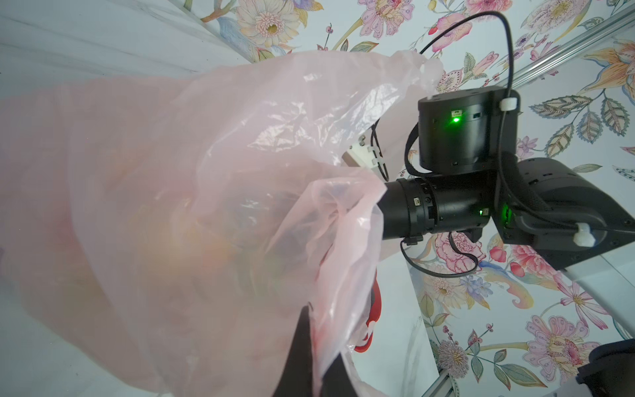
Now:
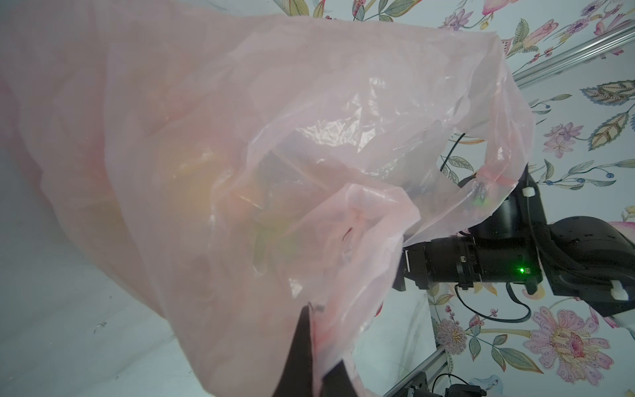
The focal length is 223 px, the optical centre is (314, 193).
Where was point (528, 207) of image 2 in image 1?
moved
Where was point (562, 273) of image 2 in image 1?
moved
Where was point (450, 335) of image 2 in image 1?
[452, 357]
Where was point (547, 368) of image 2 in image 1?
[550, 381]
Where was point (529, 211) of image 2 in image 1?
moved
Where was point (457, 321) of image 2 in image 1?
[456, 341]
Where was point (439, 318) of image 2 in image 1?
[438, 340]
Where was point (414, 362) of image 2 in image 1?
[417, 391]
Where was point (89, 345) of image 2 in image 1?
out of view
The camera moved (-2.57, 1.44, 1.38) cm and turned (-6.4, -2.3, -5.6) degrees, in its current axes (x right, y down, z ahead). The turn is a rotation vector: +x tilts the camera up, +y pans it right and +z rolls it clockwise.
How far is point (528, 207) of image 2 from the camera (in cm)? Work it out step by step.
Same point in image 1: it moved, so can't triangulate
Estimated depth ≈ 22.5 cm
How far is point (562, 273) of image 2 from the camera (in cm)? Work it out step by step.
Same point in image 1: it moved, so can't triangulate
Estimated depth ≈ 22.1 cm
